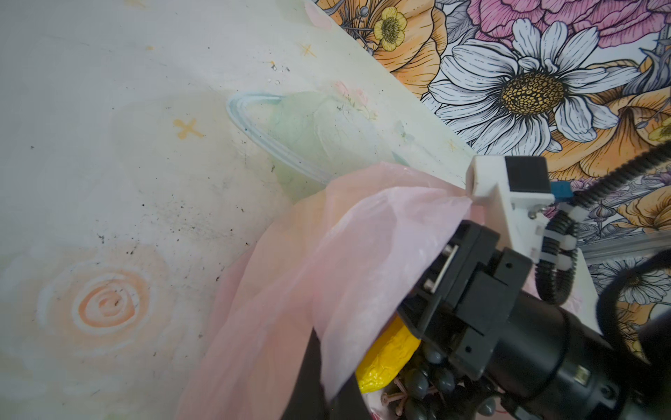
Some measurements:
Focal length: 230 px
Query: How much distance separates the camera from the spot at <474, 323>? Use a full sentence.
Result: From the lens, the spot at <474, 323> is about 4.7 in away.
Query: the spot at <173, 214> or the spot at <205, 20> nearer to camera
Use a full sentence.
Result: Comparing how far the spot at <173, 214> and the spot at <205, 20> are from the camera, the nearer is the spot at <173, 214>.
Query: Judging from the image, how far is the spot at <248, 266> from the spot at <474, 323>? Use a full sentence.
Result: Measured point to point, the spot at <248, 266> and the spot at <474, 323> are 6.1 in apart.
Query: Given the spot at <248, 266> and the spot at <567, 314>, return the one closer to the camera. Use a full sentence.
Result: Of the spot at <248, 266> and the spot at <567, 314>, the camera is closer to the spot at <567, 314>.
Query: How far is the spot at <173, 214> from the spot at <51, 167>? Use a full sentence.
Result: The distance from the spot at <173, 214> to the spot at <51, 167> is 2.9 in.
